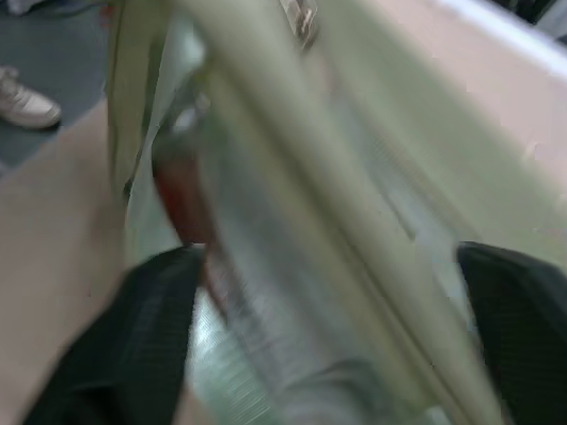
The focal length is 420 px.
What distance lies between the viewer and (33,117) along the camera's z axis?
3.082ft

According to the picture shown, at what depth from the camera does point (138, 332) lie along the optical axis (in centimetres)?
6.5

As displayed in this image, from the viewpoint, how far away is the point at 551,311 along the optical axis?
68mm

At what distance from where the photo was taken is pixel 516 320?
0.07 meters

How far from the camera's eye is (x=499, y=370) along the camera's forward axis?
0.08 m

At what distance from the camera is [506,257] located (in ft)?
0.27

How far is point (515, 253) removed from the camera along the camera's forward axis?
0.09 meters

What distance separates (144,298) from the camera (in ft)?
0.23
